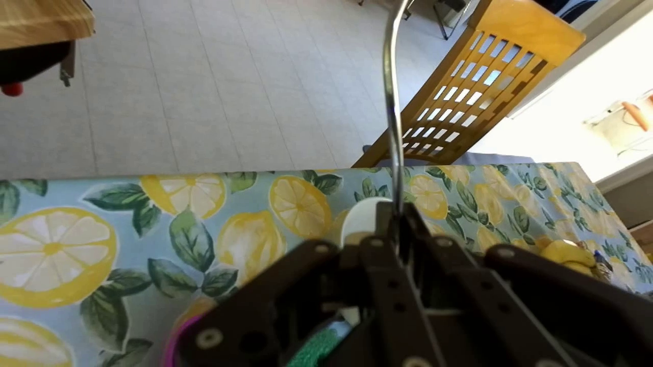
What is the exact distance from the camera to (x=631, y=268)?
84.4 centimetres

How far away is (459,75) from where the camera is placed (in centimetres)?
85.6

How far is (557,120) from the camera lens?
149.94 inches

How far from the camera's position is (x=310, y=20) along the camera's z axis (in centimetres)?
219.0

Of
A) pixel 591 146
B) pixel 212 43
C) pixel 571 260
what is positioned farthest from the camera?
pixel 591 146

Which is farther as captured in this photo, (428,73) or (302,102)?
(428,73)

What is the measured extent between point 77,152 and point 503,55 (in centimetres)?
116.9

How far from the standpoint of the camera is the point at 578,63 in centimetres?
274.0

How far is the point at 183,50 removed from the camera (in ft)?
4.946

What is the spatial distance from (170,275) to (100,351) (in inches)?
2.66

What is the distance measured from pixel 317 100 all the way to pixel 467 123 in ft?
2.988

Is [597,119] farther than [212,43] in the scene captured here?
Yes

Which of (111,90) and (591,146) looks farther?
(591,146)

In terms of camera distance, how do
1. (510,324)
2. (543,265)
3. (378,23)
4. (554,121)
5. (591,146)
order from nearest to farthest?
(510,324) → (543,265) → (378,23) → (554,121) → (591,146)

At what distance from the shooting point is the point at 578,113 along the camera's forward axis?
12.946 ft

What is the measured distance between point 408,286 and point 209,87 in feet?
4.984

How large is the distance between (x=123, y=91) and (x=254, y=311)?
1389mm

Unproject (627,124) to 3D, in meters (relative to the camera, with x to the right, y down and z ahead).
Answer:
(3.278, -0.653, 4.098)

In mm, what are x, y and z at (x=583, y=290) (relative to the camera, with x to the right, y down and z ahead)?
(69, 29, 101)

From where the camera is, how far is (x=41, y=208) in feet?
0.911

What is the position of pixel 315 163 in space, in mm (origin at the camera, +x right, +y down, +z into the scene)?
(-55, -88, 1576)

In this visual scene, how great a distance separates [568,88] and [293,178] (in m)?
3.553

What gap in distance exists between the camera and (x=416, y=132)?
0.976 meters
